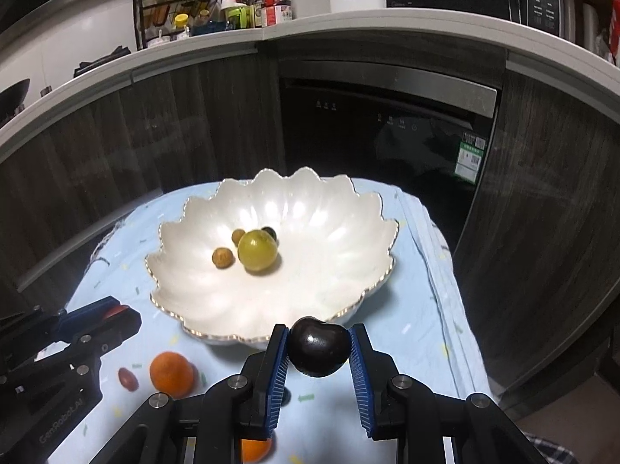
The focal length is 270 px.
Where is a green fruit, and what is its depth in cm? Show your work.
Location: (258, 251)
Endpoints: (244, 235), (269, 266)
Apparent size = √((269 - 244)² + (266 - 235)²) = 40 px
Real size ≈ 4.7 cm
Distance from the camera = focal length × real size / apparent size = 270 × 4.7 / 40 = 31.7 cm
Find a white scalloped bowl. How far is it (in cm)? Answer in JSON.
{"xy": [332, 232], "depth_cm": 35.5}
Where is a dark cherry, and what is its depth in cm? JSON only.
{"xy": [318, 347], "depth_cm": 10.6}
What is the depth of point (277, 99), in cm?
68.7
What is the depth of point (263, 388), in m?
0.073
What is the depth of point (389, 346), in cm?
24.5
